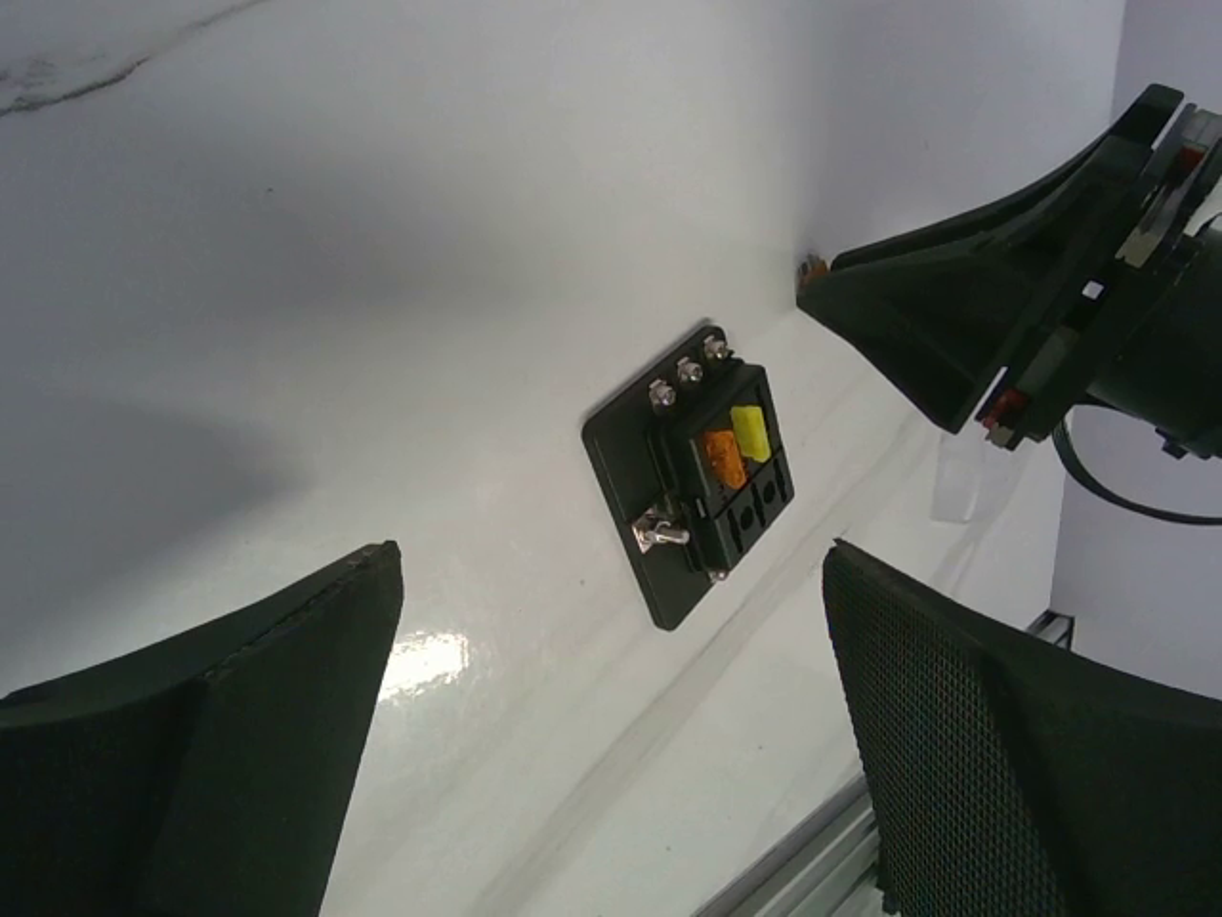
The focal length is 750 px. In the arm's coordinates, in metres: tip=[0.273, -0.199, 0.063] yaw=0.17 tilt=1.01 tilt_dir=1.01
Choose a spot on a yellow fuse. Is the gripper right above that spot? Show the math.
Yellow fuse: pixel (749, 419)
Going straight down, the gripper lands at: (421, 502)
Gap right in the picture ≈ 0.102 m
Gap up in the picture ≈ 0.014 m
Picture right, in the arm's axes = (cos(yaw), sin(yaw)) = (cos(0.17), sin(0.17)) = (0.986, 0.169)
Picture up, in the arm's axes = (-sin(yaw), cos(yaw)) = (-0.169, 0.986)
Move = gap right * picture right + gap up * picture up = 0.102 * (0.986, 0.169) + 0.014 * (-0.169, 0.986) = (0.098, 0.031) m
Target = tip + move = (0.273, -0.199) + (0.098, 0.031) = (0.371, -0.168) m
Distance to move = sqrt(0.098^2 + 0.031^2) = 0.103 m
Lined up (within 0.02 m)? 0.103 >= 0.02, so no
